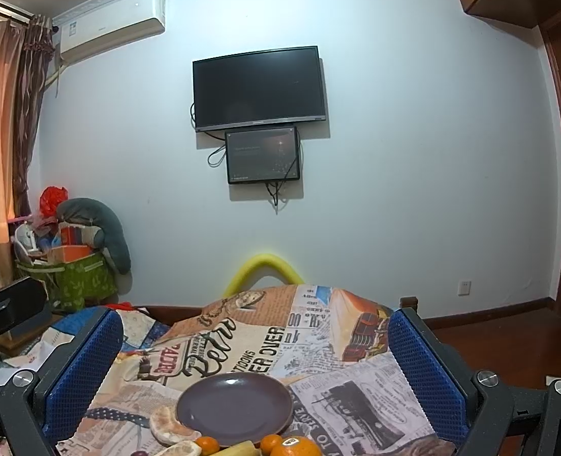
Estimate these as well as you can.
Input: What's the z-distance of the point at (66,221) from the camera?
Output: 1.68 metres
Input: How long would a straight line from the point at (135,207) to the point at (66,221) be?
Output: 0.49 metres
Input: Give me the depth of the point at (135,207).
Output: 1.82 metres
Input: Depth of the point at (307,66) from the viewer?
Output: 1.55 metres
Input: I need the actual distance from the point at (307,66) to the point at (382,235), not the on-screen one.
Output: 1.03 metres
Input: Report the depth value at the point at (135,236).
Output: 1.84 metres
